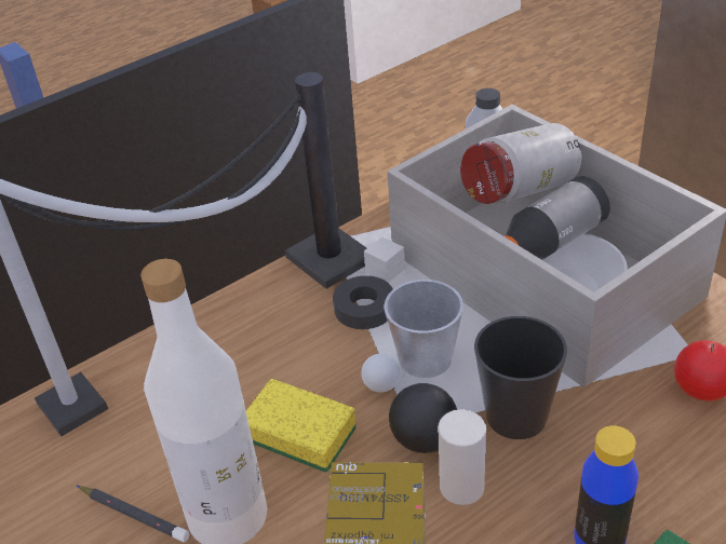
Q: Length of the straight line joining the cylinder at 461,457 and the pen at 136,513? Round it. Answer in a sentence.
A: The vector from the cylinder at 461,457 to the pen at 136,513 has a length of 31 centimetres.
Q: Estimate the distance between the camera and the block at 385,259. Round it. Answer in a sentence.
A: The block at 385,259 sits 109 centimetres from the camera.
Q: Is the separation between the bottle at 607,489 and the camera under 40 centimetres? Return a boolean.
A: false
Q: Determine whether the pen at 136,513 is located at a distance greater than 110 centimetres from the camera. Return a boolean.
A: false
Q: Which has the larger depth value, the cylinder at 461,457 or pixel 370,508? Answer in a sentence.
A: Comparing pixel 370,508 and the cylinder at 461,457, the more distant object is the cylinder at 461,457.
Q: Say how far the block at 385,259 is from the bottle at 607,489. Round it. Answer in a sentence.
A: The actual distance between the block at 385,259 and the bottle at 607,489 is close to 42 centimetres.
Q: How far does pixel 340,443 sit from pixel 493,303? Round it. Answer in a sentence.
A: Measured in 3D, the distance from pixel 493,303 to pixel 340,443 is 24 centimetres.
